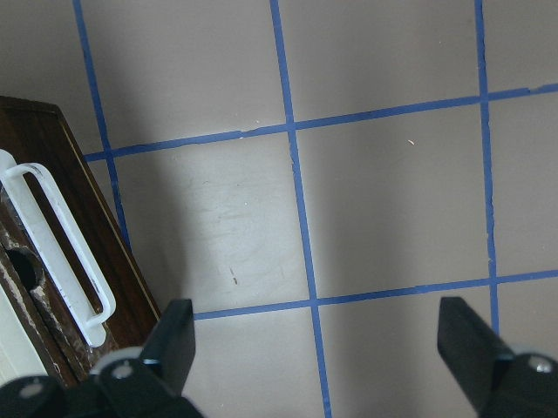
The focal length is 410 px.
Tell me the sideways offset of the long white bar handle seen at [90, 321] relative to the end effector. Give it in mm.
left by 198 millimeters

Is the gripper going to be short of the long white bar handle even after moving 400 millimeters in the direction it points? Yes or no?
no

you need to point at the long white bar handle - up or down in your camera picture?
down

